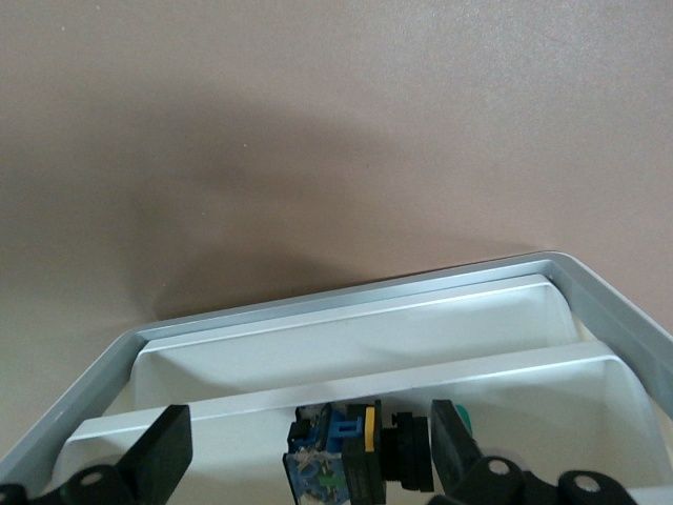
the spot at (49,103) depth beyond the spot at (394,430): 6 centimeters
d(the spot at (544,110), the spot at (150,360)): 27 centimeters
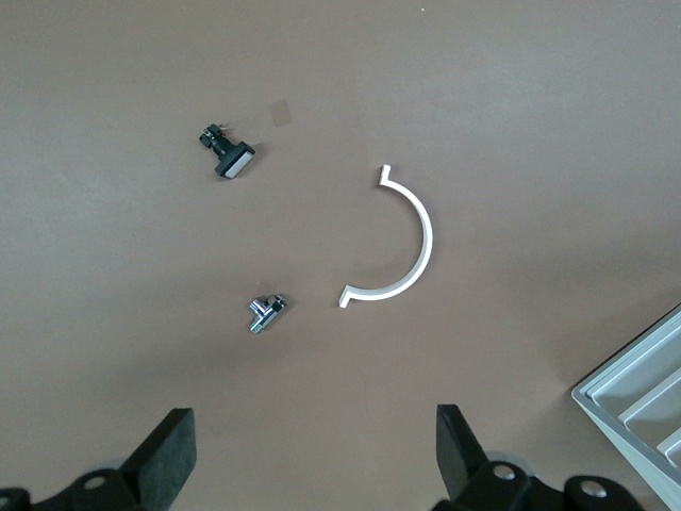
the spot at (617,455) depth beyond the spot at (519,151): 8 centimeters
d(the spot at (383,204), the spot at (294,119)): 16 centimeters
